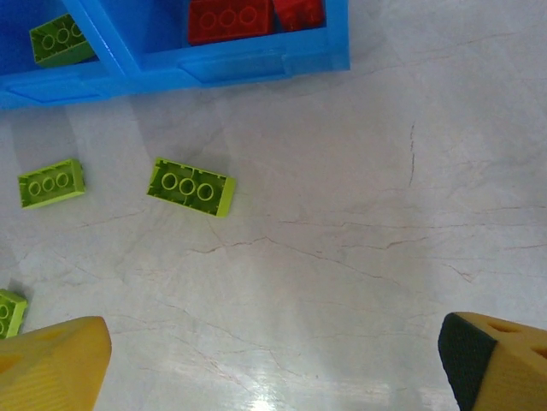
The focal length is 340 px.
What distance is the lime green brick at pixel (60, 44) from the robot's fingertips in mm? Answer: 331 millimeters.
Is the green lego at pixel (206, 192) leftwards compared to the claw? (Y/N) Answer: Y.
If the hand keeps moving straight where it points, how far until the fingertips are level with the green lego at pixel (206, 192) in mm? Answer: 173 millimeters.
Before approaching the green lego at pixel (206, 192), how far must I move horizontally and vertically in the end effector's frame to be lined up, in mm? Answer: Left by 52 millimeters / down by 34 millimeters.
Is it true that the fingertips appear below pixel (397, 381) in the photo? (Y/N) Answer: N.
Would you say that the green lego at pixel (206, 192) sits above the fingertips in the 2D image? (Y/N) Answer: Y.
